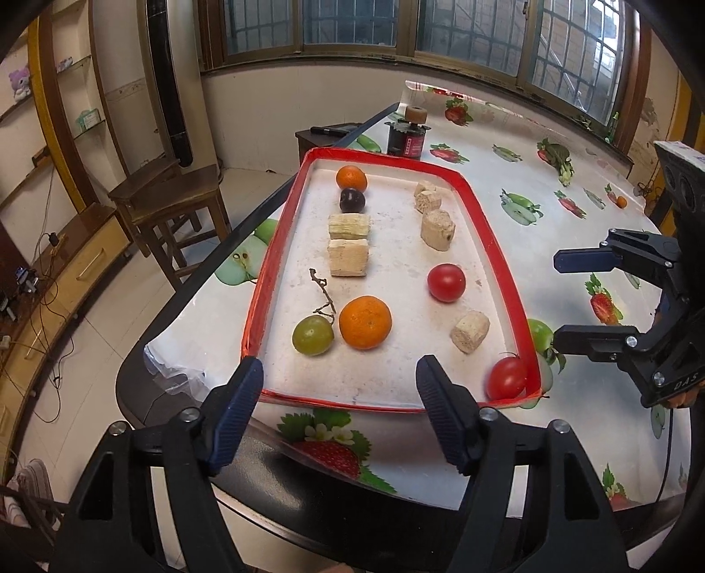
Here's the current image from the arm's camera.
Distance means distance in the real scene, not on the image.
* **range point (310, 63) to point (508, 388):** 168.6 cm
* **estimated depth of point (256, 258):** 23.7 cm
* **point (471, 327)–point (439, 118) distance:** 61.5 cm
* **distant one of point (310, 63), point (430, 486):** point (310, 63)
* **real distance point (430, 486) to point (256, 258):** 22.6 cm
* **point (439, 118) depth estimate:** 55.6 cm
